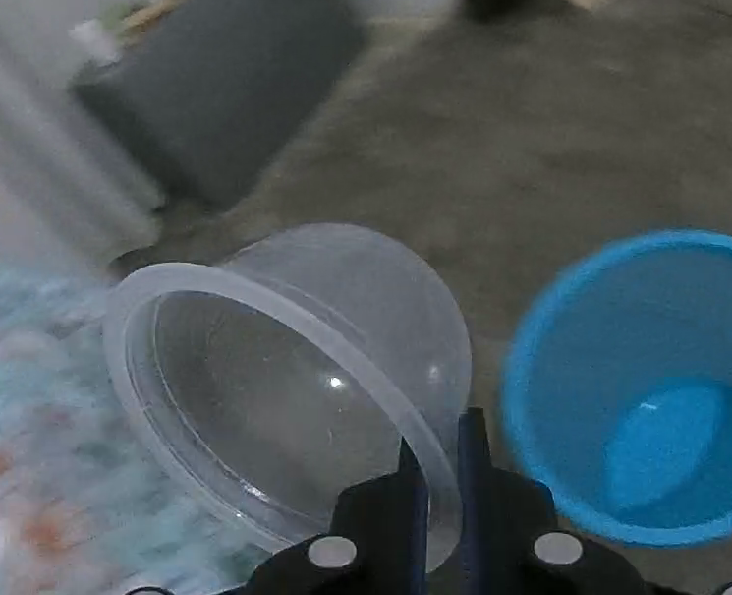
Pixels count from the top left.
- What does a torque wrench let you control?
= How tightly a bolt is turned
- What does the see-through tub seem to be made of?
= Clear plastic
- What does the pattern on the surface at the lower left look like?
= It has blurry patches of pale blue, white and orange.
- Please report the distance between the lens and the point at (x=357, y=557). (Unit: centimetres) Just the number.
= 8.4
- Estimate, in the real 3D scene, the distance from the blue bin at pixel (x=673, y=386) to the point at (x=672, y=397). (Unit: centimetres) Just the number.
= 1.2
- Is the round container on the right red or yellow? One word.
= Blue
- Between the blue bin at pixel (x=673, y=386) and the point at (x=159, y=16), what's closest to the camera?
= blue bin at pixel (x=673, y=386)
